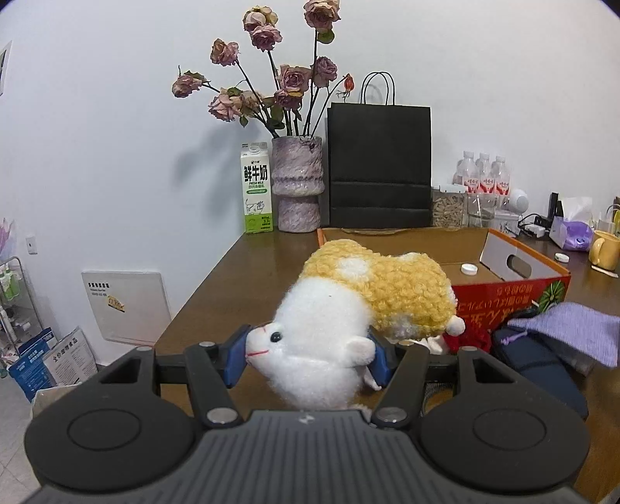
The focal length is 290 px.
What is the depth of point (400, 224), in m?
0.699
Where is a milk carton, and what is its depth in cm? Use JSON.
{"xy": [255, 158], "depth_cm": 68.2}
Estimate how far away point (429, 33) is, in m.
0.605
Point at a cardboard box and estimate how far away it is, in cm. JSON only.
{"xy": [522, 268], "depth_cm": 36.9}
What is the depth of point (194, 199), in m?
0.820
